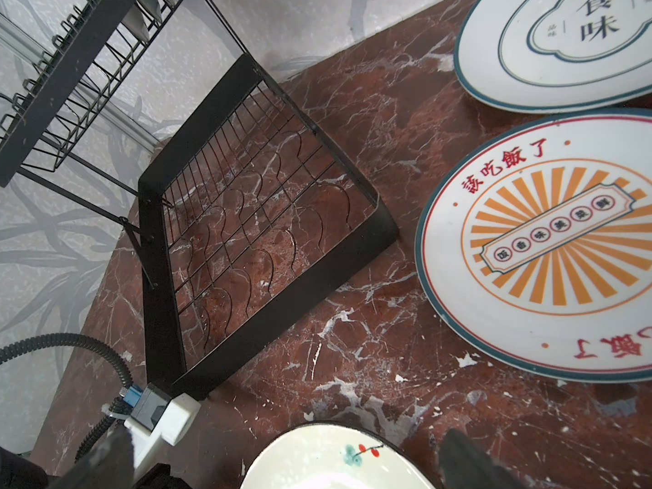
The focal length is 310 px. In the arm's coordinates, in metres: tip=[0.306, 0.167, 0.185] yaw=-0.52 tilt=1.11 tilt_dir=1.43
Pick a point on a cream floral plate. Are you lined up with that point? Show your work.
Cream floral plate: pixel (329, 484)
Spot straight below the gripper: (433, 451)
Offset right in the picture ≈ -0.079 m
Offset up in the picture ≈ -0.021 m
Picture right, in the arm's axes = (cos(yaw), sin(yaw)) = (cos(-0.52), sin(-0.52)) = (0.868, -0.497)
Picture up, in the arm's axes = (-sin(yaw), cos(yaw)) = (0.497, 0.868)
Move = offset right × picture right + offset up × picture up = -0.079 × (0.868, -0.497) + (-0.021) × (0.497, 0.868) = (-0.079, 0.021) m
Target = tip + move = (0.306, 0.167) + (-0.079, 0.021) = (0.227, 0.188) m
Length of the move = √((-0.079)² + 0.021²) = 0.082 m
Lined up (within 0.02 m)? 0.082 ≥ 0.02, so no
